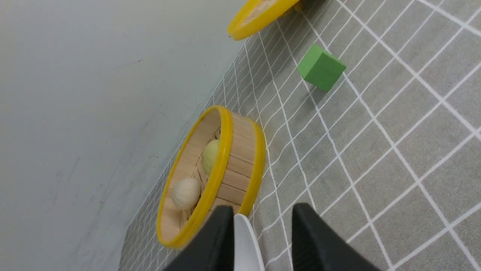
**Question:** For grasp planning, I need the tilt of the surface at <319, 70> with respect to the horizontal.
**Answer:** 88 degrees

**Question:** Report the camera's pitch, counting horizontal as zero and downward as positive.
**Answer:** 21 degrees

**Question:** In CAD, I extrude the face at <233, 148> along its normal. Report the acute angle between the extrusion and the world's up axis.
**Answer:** 86 degrees

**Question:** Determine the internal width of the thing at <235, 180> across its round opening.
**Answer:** 21.6 cm

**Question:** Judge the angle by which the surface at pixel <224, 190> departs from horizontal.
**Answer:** 87 degrees

